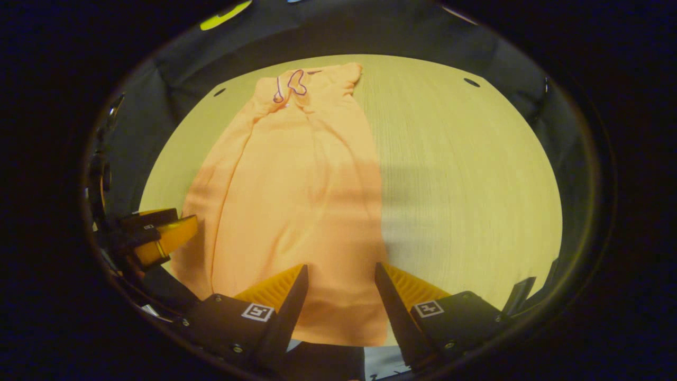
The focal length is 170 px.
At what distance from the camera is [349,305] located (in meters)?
0.125

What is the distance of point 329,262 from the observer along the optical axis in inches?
5.67

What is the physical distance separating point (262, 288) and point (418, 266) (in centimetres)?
13.3

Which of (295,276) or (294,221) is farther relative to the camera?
(294,221)

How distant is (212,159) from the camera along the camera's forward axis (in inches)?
8.16

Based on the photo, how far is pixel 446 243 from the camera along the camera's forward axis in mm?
137

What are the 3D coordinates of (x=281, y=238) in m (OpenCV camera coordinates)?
(-0.058, 0.050, 0.159)

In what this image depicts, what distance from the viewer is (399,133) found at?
0.195 meters

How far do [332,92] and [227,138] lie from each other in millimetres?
192

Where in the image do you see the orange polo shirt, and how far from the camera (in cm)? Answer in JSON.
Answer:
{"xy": [296, 175], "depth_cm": 18.3}

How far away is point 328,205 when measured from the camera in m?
0.165

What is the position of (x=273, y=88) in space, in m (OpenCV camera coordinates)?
(-0.142, -0.259, 0.277)

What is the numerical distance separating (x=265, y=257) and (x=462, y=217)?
8.30 inches

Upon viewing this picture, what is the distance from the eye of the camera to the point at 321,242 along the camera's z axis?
0.500ft

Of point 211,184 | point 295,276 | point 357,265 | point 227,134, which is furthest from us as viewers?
point 227,134

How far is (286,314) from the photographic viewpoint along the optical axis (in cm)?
7.2

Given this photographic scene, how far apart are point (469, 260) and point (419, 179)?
0.379ft

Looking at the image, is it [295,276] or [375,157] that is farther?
[375,157]
